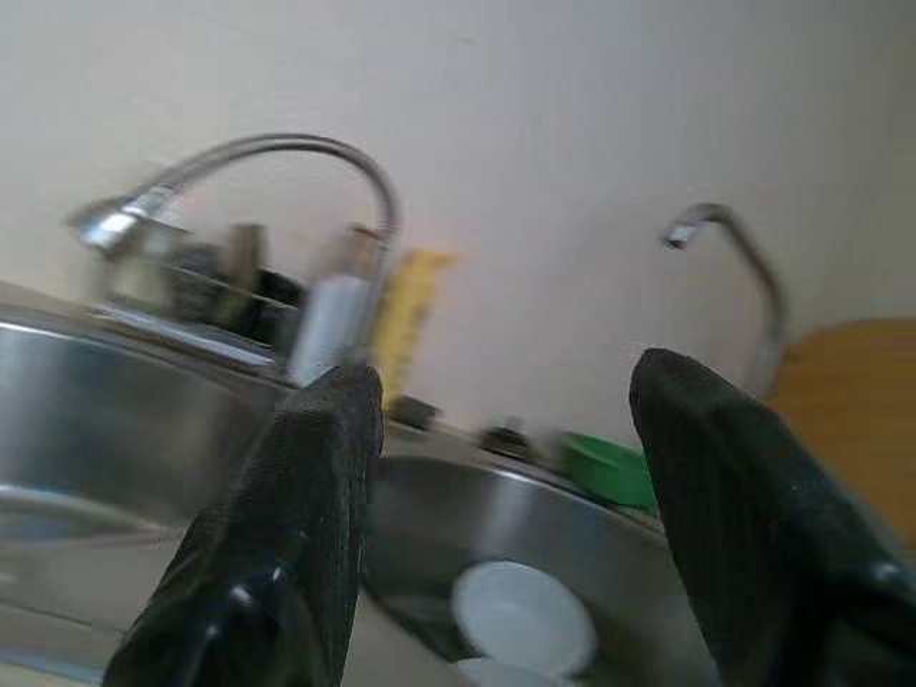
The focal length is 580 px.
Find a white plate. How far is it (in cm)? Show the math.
Pixel: (524, 617)
Edge pixels: (452, 592), (596, 641)
Apparent size = sqrt((596 - 452)^2 + (641 - 592)^2) = 152 px
True size ≈ 15.3 cm
Depth = focal length * true size / apparent size = 580 * 15.3 / 152 = 58.4 cm
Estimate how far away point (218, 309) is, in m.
0.607
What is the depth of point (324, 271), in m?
0.671
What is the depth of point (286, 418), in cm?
7.2
